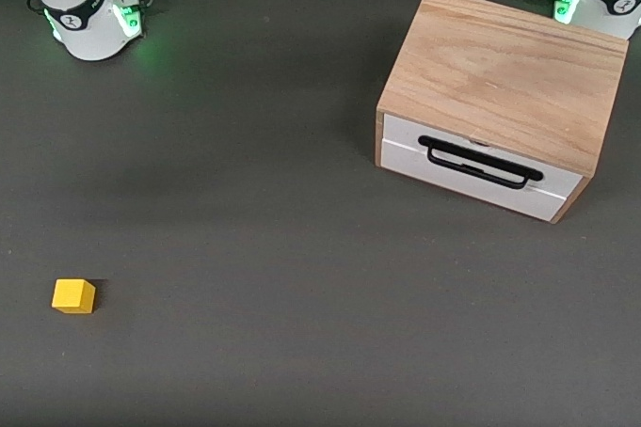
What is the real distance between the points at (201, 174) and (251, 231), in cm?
15.5
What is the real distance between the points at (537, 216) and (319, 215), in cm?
39.1
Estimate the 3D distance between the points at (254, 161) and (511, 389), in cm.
61.4
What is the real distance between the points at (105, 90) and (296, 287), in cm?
57.1
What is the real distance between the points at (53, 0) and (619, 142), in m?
1.077
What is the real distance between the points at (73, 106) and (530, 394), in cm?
101.3
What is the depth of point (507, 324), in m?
1.041
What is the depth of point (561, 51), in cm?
97.7
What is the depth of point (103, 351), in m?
1.048
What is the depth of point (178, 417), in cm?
101.2
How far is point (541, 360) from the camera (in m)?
1.016
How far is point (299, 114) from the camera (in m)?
1.203
